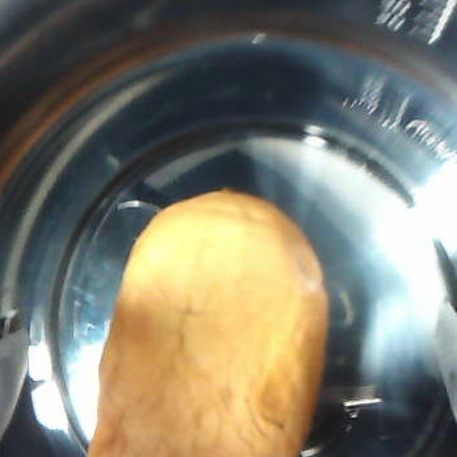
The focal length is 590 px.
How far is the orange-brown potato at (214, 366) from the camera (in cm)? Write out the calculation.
Real size ≈ 4.9 cm
Endpoints: (103, 351), (320, 381)
Apparent size = √((320 - 103)² + (381 - 351)²) = 219 px
Depth = focal length · real size / apparent size = 590 · 4.9 / 219 = 13.2 cm
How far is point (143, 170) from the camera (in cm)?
20.9
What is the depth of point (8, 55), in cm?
15.8
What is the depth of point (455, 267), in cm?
19.5
